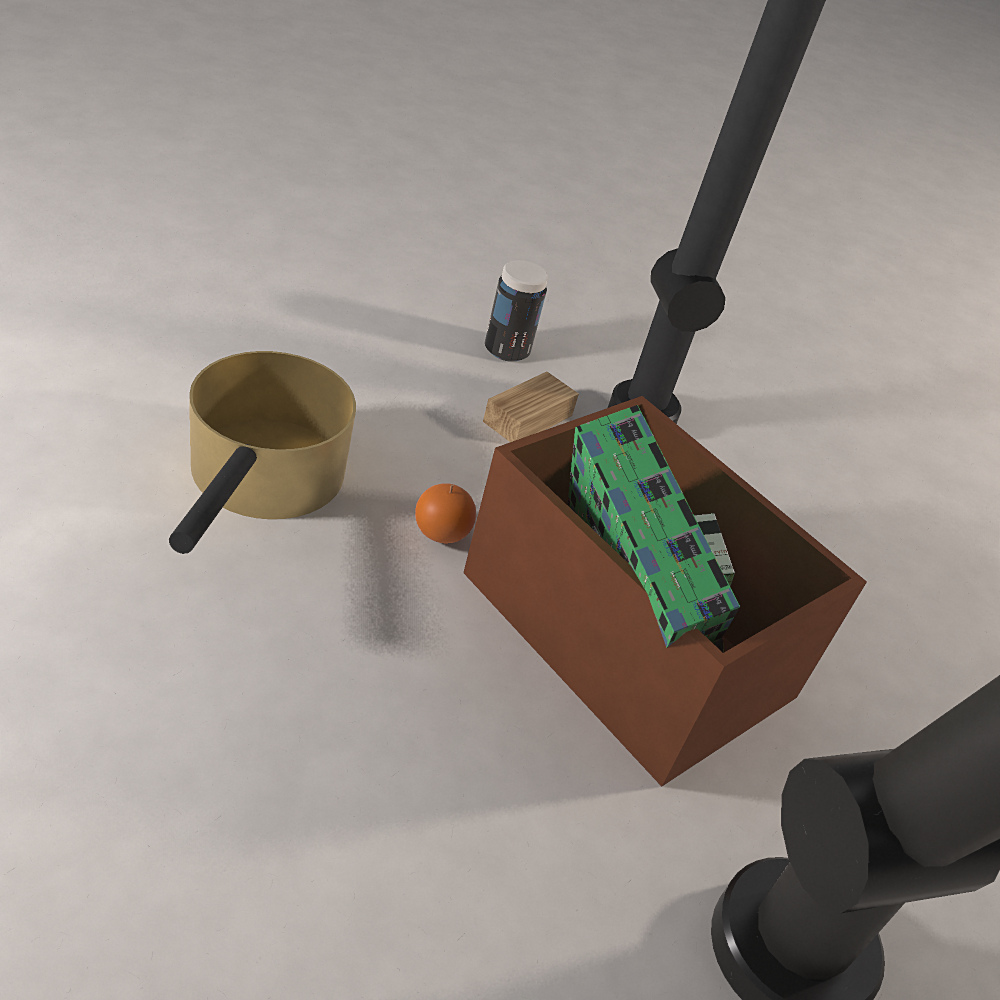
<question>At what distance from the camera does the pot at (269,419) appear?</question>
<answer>124.8cm</answer>
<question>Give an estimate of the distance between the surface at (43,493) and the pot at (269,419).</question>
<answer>26.1cm</answer>
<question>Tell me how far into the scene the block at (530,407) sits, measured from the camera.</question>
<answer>131.4cm</answer>
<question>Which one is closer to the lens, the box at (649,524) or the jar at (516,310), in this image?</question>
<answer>the box</answer>
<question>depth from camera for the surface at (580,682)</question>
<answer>103.0cm</answer>
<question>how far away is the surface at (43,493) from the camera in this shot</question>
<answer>109.8cm</answer>
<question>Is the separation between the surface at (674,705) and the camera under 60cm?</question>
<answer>no</answer>
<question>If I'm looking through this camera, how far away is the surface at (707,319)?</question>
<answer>126.4cm</answer>
